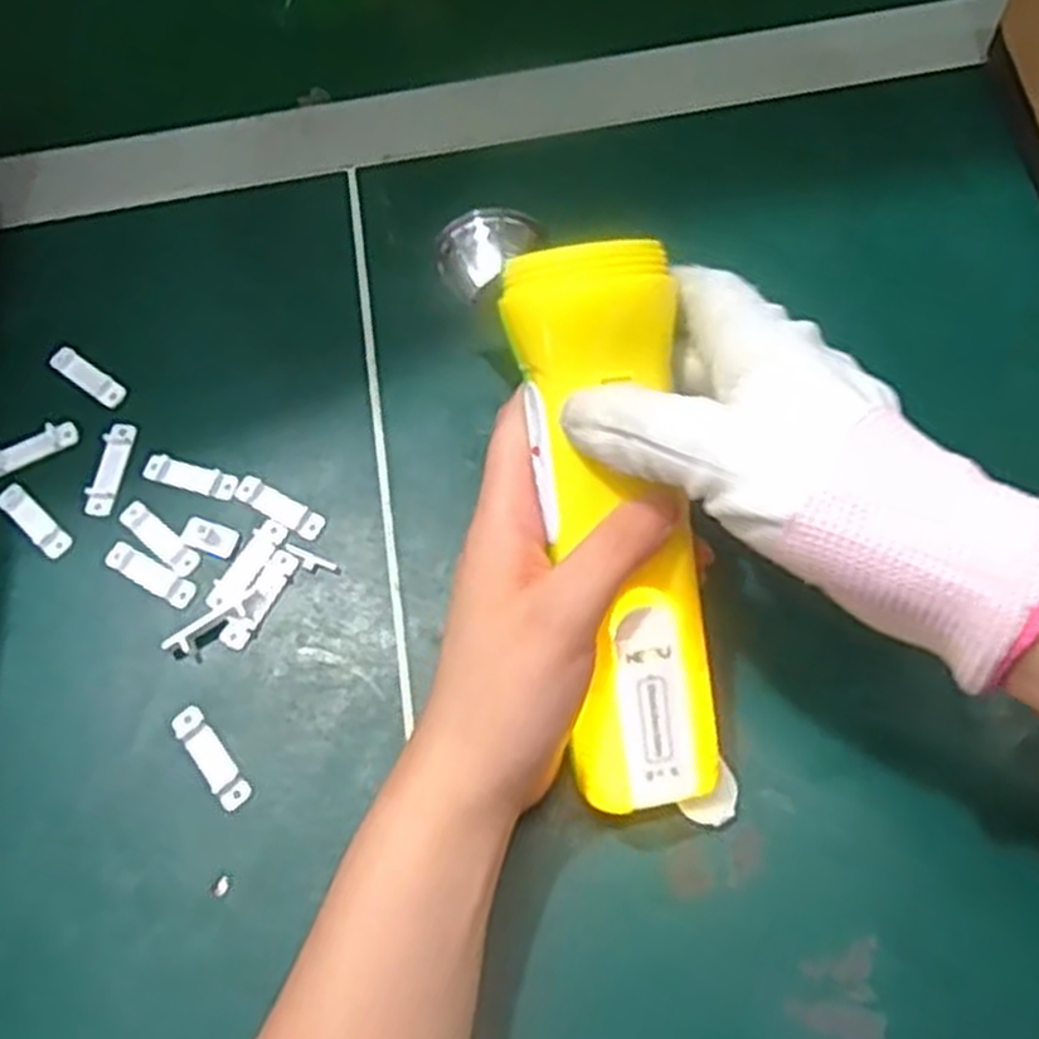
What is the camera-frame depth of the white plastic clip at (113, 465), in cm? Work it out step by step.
Opposite edges: (124, 424), (93, 517)
True span across the view ≈ 3.7 cm
Apparent span = √((124 - 93)² + (517 - 424)²) = 98 px
Focal length ≈ 990 px
Depth = focal length × true span / apparent span = 990 × 3.7 / 98 = 37.4 cm
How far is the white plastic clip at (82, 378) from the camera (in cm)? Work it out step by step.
Opposite edges: (53, 353), (122, 403)
True span across the view ≈ 3.4 cm
Apparent span = √((122 - 53)² + (403 - 353)²) = 85 px
Depth = focal length × true span / apparent span = 990 × 3.4 / 85 = 39.6 cm
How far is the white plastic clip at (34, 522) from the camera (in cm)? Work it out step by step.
Opposite edges: (2, 490), (65, 555)
True span across the view ≈ 3.4 cm
Apparent span = √((65 - 2)² + (555 - 490)²) = 91 px
Depth = focal length × true span / apparent span = 990 × 3.4 / 91 = 37.0 cm
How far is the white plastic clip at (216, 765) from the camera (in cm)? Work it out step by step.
Opposite edges: (181, 711), (242, 806)
True span across the view ≈ 3.7 cm
Apparent span = √((242 - 181)² + (806 - 711)²) = 113 px
Depth = focal length × true span / apparent span = 990 × 3.7 / 113 = 32.4 cm
